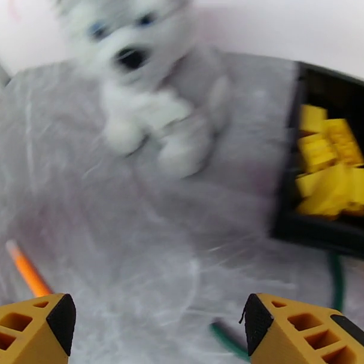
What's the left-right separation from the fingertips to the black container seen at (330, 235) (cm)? right by 14.4 cm
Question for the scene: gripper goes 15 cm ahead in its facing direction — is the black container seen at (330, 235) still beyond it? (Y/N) N
